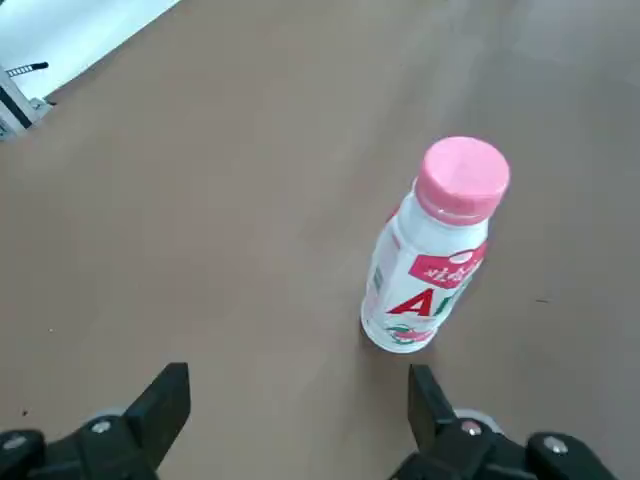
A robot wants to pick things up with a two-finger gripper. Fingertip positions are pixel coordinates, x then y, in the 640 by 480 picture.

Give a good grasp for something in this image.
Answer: [[386, 198], [503, 244]]

